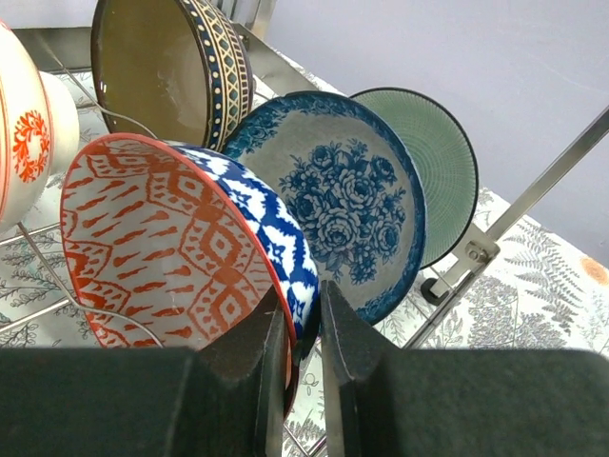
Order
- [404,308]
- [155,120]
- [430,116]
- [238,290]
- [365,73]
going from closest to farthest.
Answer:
[238,290] → [430,116] → [155,120] → [404,308] → [365,73]

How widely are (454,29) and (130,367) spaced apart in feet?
1.786

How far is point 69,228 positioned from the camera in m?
0.164

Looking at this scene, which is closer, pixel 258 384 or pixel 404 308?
pixel 258 384

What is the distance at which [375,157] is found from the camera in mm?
208

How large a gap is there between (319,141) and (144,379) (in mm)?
199

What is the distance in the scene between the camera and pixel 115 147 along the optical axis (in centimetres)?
13.9

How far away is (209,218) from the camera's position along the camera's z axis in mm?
163

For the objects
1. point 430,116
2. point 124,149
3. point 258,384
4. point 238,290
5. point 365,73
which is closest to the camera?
point 258,384

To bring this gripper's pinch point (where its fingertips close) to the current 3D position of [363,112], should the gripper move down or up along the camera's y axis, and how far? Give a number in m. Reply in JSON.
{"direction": "up", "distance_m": 0.069}

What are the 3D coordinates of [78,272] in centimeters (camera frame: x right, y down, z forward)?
(-9.5, 1.9, 17.3)

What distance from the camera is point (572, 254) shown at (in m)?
0.463

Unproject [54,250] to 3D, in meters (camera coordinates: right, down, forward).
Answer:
(-0.146, 0.013, 0.241)

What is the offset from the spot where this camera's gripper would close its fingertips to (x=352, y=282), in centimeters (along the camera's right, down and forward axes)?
(2.6, 0.9, 7.6)

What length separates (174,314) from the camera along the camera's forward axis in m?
0.180

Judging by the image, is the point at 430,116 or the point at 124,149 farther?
the point at 430,116

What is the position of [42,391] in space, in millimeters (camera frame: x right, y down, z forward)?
(-21, 13, 33)

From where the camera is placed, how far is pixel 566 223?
53.8cm

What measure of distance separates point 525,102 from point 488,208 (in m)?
0.142

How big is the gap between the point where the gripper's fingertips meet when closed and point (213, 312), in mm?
50

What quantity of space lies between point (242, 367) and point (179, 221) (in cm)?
10.7

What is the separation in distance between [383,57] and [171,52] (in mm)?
350

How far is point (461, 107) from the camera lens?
1.707 feet

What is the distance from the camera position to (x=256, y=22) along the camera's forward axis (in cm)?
53.3

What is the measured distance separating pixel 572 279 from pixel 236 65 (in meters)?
0.410

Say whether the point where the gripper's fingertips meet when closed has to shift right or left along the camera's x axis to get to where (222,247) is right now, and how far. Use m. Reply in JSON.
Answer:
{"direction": "left", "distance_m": 0.034}
